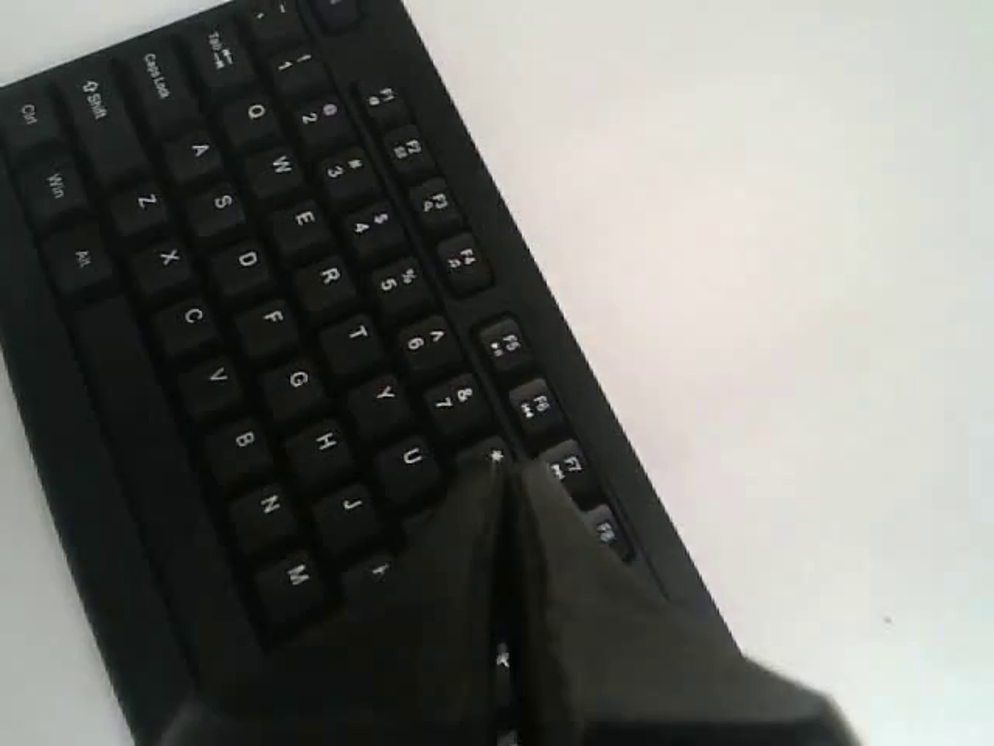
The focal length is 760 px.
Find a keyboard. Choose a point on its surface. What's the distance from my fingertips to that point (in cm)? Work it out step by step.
Where the fingertips would meet: at (506, 558), depth ≈ 12.0 cm
Keyboard: at (277, 306), depth ≈ 20.8 cm
Ahead = object depth − fingertip depth = 20.8 − 12.0 = 8.8 cm
Right of the fingertips ≈ -6.1 cm
Down from the fingertips ≈ -4.3 cm
Distance = √(ahead² + right² + down²) = √(8.8² + (-6.1)² + (-4.3)²) = 11.5 cm
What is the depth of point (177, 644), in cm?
18.7
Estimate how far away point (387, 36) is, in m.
0.23
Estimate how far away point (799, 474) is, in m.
0.23
